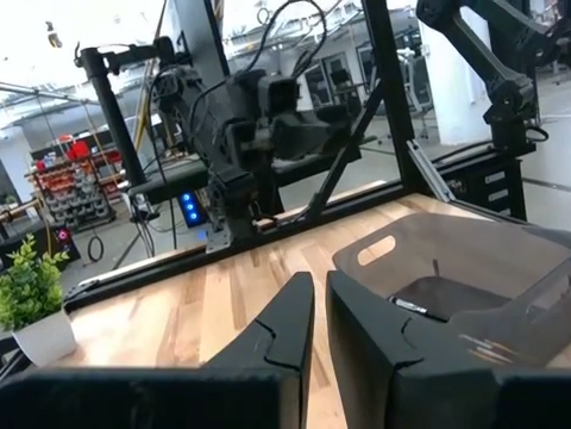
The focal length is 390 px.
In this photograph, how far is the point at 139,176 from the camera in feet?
3.864

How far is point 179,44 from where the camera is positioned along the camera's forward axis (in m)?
1.209

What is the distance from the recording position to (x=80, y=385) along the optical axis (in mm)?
34

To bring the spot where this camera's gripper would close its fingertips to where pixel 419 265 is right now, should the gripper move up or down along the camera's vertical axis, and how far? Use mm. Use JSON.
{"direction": "down", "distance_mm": 42}

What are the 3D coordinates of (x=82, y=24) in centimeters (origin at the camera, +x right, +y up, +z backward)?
(-223.0, 208.3, -419.9)

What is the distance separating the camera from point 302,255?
2.212 feet

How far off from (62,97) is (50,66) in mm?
345

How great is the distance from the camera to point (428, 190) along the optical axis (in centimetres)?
78.6

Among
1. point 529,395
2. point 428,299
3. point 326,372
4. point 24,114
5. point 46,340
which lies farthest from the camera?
point 24,114

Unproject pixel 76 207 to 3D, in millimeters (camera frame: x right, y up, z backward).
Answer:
(-2486, 77, -4546)

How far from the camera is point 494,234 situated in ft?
1.224

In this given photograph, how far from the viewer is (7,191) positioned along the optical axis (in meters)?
4.374

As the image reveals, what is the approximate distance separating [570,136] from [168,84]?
164.98 inches

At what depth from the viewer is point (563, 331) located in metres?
0.301

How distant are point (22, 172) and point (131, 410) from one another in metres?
5.353

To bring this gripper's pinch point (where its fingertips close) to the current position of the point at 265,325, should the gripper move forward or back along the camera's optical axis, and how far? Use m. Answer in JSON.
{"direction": "back", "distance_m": 0.038}

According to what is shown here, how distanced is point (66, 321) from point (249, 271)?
29.3cm

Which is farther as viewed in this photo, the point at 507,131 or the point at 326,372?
the point at 507,131

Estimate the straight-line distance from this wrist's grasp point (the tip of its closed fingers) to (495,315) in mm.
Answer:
207

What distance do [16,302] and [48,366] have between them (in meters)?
0.111

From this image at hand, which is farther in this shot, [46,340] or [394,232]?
[46,340]

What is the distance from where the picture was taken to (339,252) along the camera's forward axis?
396 millimetres

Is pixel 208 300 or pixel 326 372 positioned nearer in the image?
pixel 326 372

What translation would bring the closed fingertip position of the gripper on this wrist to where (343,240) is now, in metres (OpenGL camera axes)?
(0.092, -0.025, -0.576)

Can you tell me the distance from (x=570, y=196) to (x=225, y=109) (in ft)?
9.541

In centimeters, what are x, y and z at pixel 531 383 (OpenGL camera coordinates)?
(2.2, -1.5, -3.5)

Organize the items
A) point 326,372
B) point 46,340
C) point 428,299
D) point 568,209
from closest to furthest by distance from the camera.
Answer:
1. point 326,372
2. point 428,299
3. point 46,340
4. point 568,209
